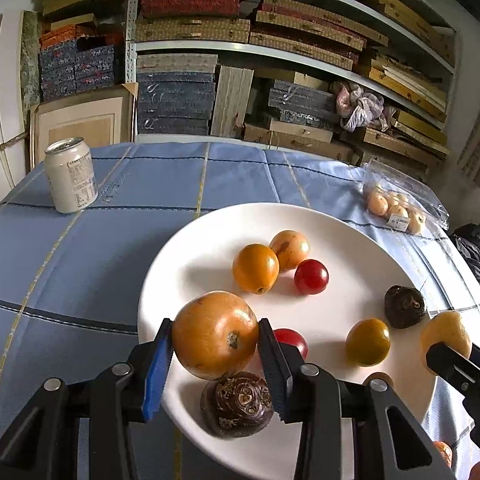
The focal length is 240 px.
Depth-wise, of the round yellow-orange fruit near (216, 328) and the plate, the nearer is the round yellow-orange fruit.
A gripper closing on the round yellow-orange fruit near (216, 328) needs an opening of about 0.041 metres.
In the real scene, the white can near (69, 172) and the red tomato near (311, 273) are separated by 0.277 metres, point to point.
